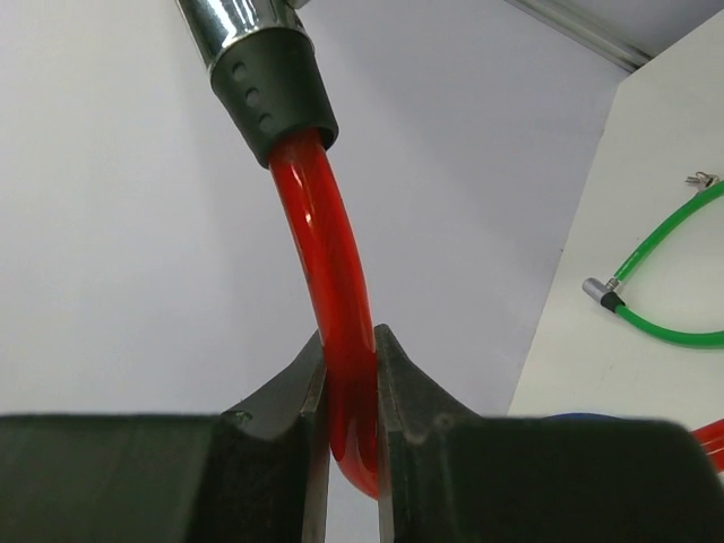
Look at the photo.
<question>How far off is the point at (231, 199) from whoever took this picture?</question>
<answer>About 24 inches.</answer>
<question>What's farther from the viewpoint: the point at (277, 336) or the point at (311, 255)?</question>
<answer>The point at (277, 336).</answer>
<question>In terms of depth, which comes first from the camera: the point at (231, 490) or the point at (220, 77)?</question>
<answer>The point at (231, 490).</answer>
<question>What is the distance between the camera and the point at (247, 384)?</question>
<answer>About 23 inches.</answer>
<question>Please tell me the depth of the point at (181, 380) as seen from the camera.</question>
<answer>About 22 inches.</answer>
